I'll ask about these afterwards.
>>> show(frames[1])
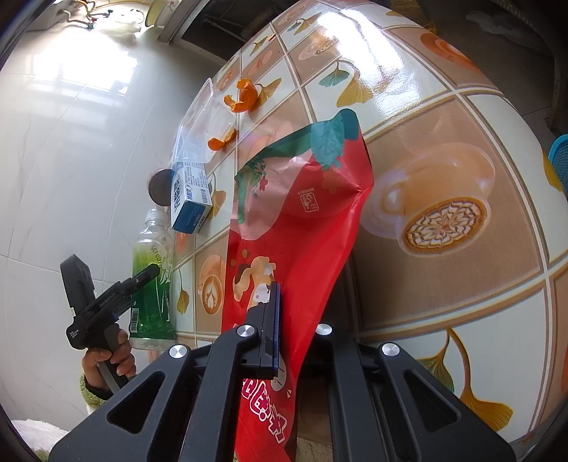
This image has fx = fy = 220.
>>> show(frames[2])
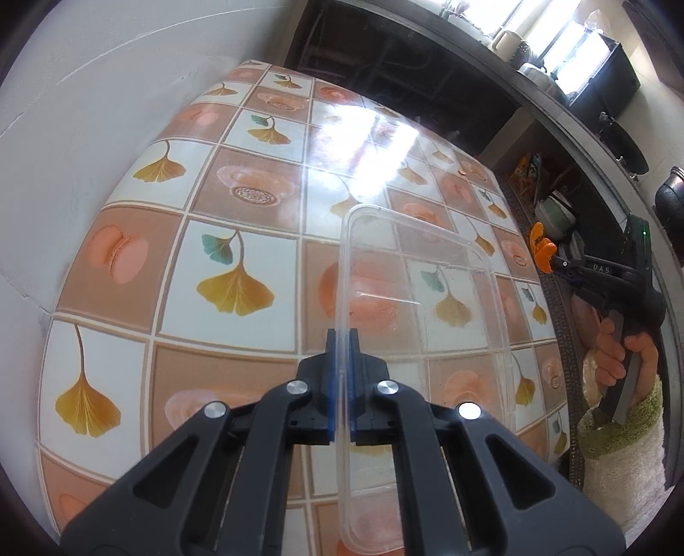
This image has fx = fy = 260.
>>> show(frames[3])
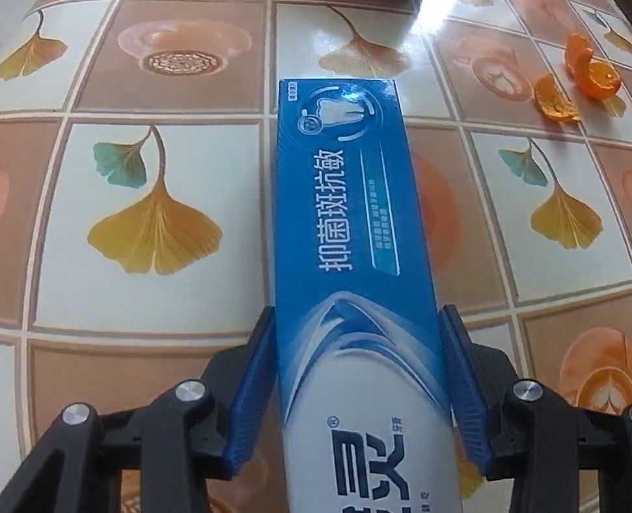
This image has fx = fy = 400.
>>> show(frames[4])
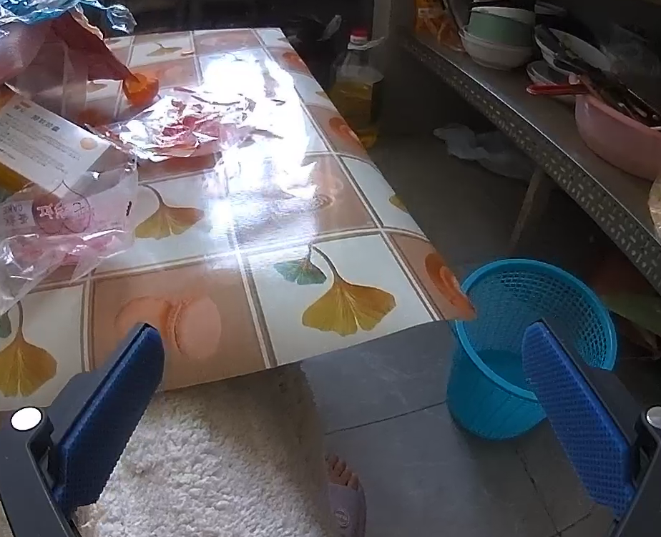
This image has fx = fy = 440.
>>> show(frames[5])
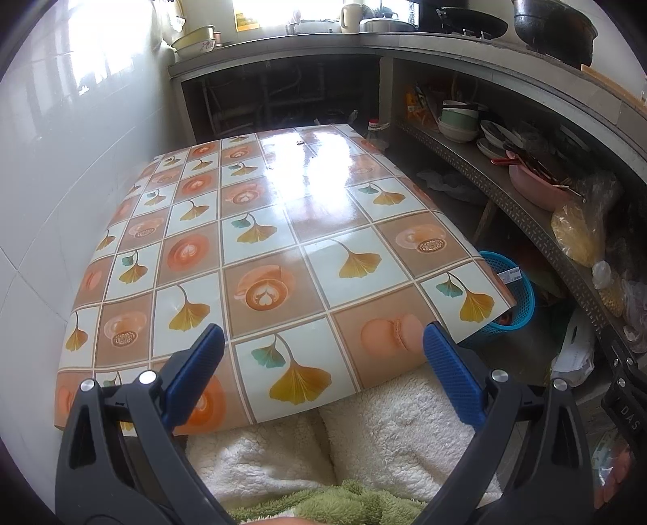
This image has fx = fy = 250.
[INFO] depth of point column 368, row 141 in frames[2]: 13.6 in
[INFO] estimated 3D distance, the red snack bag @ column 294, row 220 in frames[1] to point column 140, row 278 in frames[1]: 9.5 in
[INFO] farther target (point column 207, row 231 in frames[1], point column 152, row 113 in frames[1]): point column 152, row 113 in frames[1]
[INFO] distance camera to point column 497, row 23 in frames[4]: 30.6 in
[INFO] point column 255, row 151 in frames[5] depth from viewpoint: 20.0 in
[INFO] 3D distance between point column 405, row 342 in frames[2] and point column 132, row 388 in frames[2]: 7.9 in
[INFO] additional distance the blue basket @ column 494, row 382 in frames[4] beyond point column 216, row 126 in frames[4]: 4.7 in
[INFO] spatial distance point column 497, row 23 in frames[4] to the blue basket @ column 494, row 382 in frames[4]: 28.6 in
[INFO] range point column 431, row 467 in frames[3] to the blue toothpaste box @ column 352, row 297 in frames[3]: 2.0 in
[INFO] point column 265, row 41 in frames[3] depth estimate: 7.6 in
